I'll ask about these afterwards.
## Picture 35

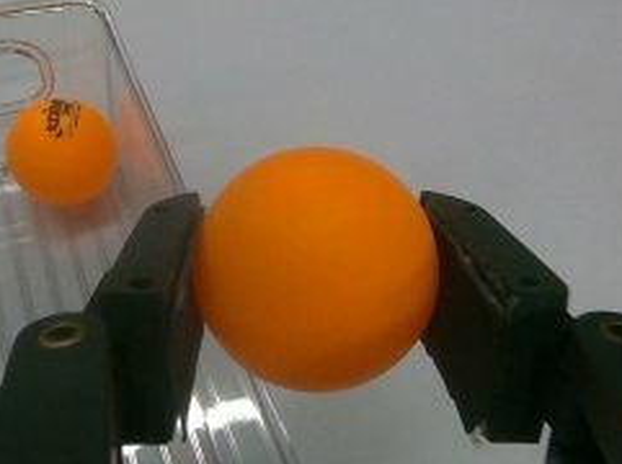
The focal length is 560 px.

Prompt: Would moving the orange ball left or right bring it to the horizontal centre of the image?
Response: right

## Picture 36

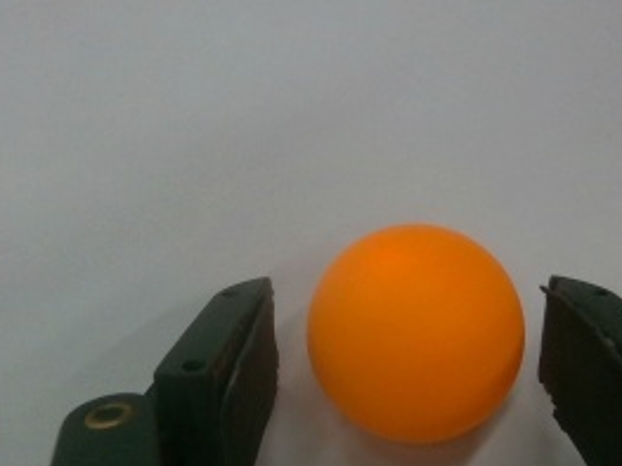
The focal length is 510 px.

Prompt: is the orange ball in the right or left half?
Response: right

